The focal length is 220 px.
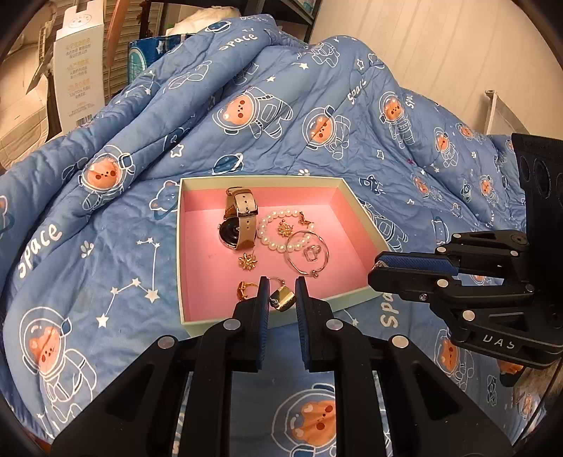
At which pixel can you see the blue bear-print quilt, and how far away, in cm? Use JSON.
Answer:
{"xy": [105, 253], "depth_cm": 16.1}

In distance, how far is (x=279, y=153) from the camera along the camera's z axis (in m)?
0.328

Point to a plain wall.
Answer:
(439, 42)

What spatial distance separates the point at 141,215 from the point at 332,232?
231mm

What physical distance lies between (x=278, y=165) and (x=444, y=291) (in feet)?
0.960

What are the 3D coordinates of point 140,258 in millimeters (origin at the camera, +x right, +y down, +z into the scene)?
(-135, 30, 174)

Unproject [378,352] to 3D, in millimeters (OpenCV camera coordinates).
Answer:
(38, 48, 67)

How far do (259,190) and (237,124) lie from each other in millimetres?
106

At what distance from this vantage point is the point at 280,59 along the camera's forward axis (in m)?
0.296

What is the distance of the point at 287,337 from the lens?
0.168m

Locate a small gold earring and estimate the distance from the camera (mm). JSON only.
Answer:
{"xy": [284, 299], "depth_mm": 118}

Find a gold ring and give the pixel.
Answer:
(244, 288)

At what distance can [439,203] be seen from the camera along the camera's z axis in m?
0.425

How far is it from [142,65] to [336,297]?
55.4 centimetres

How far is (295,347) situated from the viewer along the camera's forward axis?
0.536ft

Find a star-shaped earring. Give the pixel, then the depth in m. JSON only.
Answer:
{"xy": [248, 262], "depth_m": 0.209}

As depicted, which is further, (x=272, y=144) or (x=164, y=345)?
(x=272, y=144)

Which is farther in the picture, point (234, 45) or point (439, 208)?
point (439, 208)

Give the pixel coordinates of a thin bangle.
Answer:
(306, 254)

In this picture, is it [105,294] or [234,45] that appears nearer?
[105,294]

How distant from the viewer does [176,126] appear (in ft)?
0.772

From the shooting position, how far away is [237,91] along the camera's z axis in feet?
0.985

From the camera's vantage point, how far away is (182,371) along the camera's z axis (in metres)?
0.062
